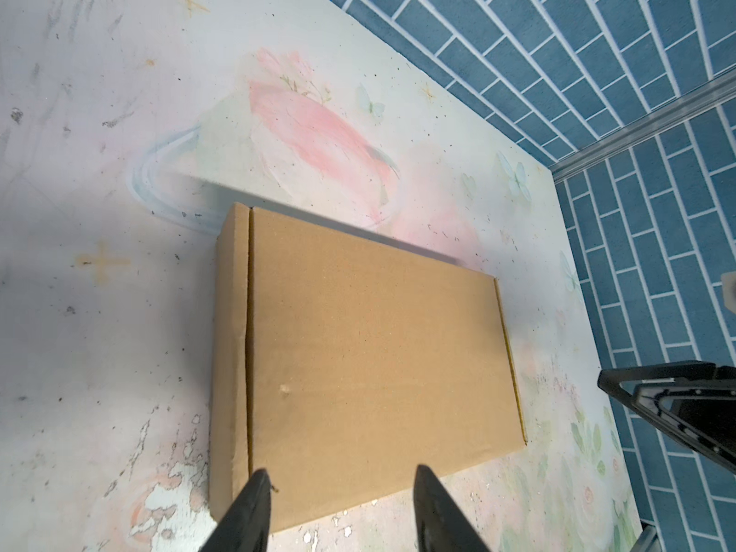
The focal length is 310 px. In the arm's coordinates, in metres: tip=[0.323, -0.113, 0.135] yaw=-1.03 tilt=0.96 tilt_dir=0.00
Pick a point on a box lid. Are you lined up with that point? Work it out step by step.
Box lid: at (369, 354)
Spot straight below the gripper: (244, 455)
Error right in the image ≈ 0.080 m
Error up in the image ≈ 0.052 m
Image right, in the arm's axes = (cos(yaw), sin(yaw)) = (cos(-1.03), sin(-1.03)) = (0.515, -0.857)
Image up, in the arm's axes = (-sin(yaw), cos(yaw)) = (0.857, 0.515)
Move = error right * image right + error up * image up = 0.080 * (0.515, -0.857) + 0.052 * (0.857, 0.515) = (0.086, -0.042) m
Goal = tip + move = (0.323, -0.113) + (0.086, -0.042) = (0.409, -0.155) m
Distance to move = sqrt(0.086^2 + (-0.042)^2) = 0.096 m
Lined up (within 0.02 m)? 0.096 >= 0.02, so no
